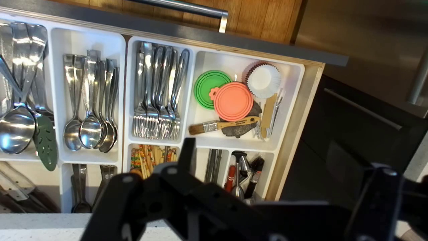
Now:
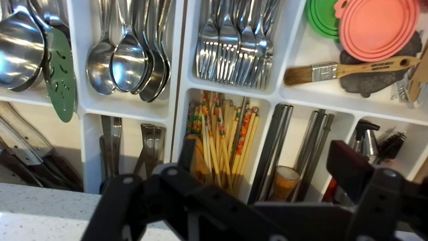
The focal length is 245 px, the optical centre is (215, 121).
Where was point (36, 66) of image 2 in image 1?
[30, 139]
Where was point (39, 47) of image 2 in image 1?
[32, 127]
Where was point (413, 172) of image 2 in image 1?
[269, 178]
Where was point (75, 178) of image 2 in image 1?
[52, 206]
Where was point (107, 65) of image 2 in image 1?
[77, 133]
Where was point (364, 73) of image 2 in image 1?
[233, 126]
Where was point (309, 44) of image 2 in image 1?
[200, 112]
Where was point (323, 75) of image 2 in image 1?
[210, 128]
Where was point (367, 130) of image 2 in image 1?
[242, 156]
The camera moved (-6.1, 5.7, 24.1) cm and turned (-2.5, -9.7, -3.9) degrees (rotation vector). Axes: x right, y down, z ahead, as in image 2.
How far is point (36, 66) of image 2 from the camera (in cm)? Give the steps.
Same point in image 1: (30, 139)
Lens distortion: small
Corrected for the turn = (30, 139) rotated by (2.5, 9.7, 3.9) degrees = (88, 117)
Parallax in x = 88 − 36 = 52 px
Pixels from centre = 88 − 215 = -127 px
Depth = (focal length × move right − pixels from centre × move ahead) ÷ parallax = (245 × (-6.1) − (-127) × 24.1) ÷ 52 = (-1494.5 − (-3060.7)) ÷ 52 = 1566.2 ÷ 52 = 30.1 cm
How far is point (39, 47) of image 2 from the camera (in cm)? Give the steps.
Same point in image 1: (32, 127)
Lens distortion: small
Corrected for the turn = (32, 127) rotated by (2.5, 9.7, 3.9) degrees = (90, 106)
Parallax in y = 106 − 47 = 59 px
Pixels from centre = 106 − 121 = -15 px
Depth = (focal length × move down − pixels from centre × move ahead) ÷ parallax = (245 × 5.7 − (-15) × 24.1) ÷ 59 = (1396.5 − (-361.5)) ÷ 59 = 1758 ÷ 59 = 29.8 cm
